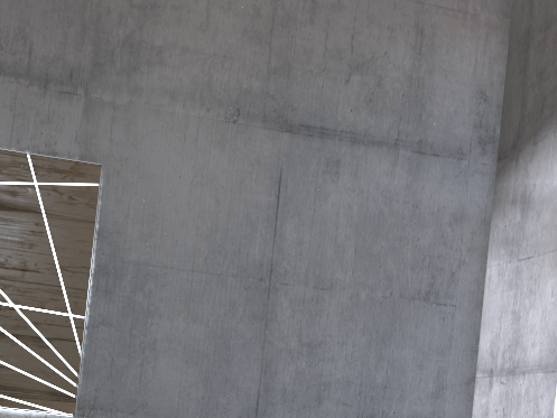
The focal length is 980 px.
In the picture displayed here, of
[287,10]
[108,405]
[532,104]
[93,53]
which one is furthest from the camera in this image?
[287,10]

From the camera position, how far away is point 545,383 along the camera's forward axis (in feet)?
9.43

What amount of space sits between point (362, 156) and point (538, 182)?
11.1ft

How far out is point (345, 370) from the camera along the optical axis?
6.22 metres

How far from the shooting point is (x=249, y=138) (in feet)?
20.7

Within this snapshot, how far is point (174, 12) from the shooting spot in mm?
6328

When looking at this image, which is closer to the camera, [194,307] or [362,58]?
[194,307]

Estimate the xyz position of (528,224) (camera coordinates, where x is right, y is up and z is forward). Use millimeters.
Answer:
(768, -56, 3157)

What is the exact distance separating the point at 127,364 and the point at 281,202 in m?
1.41

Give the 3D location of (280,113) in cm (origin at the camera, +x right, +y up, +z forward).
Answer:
(1, 58, 640)

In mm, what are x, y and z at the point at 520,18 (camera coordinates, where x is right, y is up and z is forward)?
(785, 604, 3485)

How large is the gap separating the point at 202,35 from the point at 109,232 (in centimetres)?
136

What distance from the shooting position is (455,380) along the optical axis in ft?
21.0

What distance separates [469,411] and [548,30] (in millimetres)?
3642

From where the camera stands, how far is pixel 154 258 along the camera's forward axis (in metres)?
6.00

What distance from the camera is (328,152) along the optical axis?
645 centimetres

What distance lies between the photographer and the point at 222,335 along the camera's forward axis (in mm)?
6031

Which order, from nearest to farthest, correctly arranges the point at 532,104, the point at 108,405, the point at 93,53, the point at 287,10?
the point at 532,104, the point at 108,405, the point at 93,53, the point at 287,10

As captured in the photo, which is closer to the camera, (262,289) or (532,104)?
(532,104)

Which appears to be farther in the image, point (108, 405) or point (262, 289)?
point (262, 289)

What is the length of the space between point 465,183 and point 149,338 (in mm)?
2327

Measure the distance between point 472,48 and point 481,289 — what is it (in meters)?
1.57

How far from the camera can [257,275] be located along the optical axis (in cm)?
617
